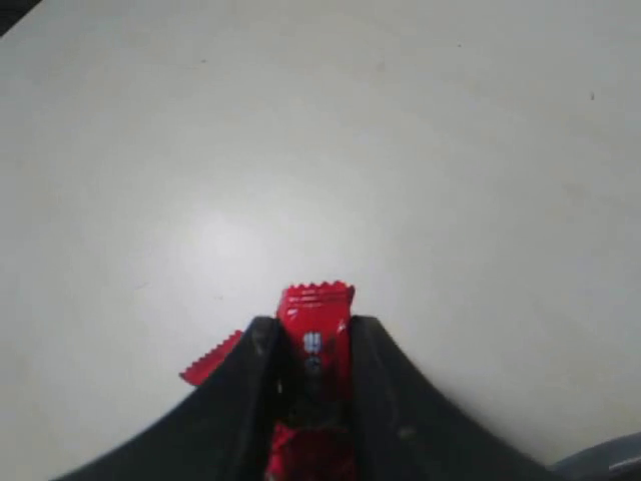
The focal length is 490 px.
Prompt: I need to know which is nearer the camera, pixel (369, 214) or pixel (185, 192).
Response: Pixel (369, 214)

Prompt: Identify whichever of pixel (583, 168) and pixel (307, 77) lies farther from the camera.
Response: Pixel (307, 77)

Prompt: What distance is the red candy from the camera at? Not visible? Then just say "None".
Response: Roughly 10.8 centimeters

